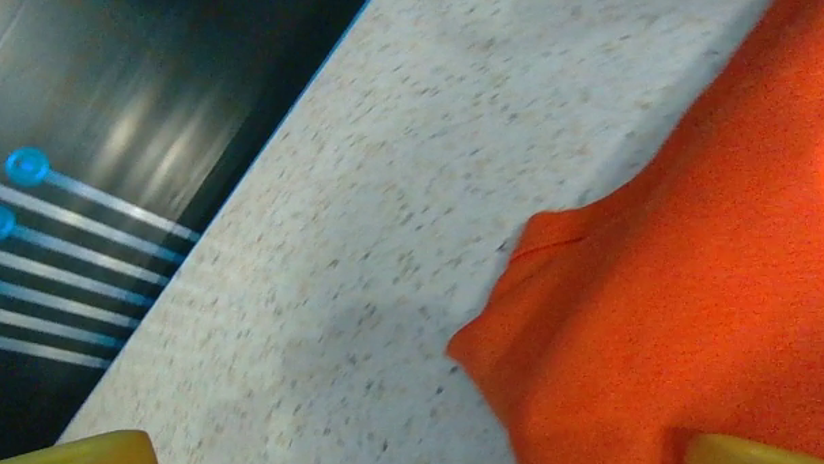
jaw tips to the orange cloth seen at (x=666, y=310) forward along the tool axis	2 centimeters
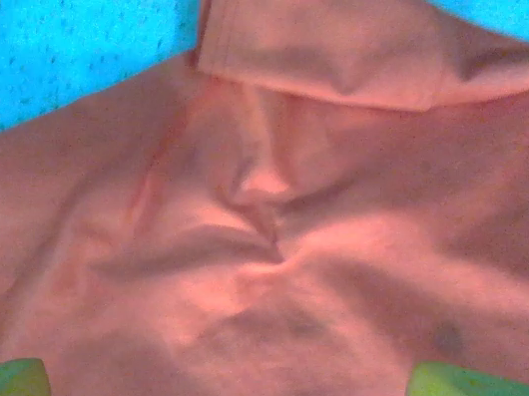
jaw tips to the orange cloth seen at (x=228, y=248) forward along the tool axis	13 centimeters
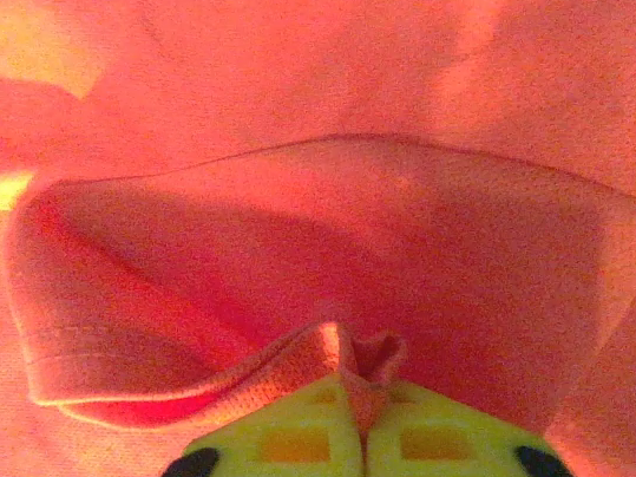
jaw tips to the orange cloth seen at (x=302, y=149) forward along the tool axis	5 centimeters
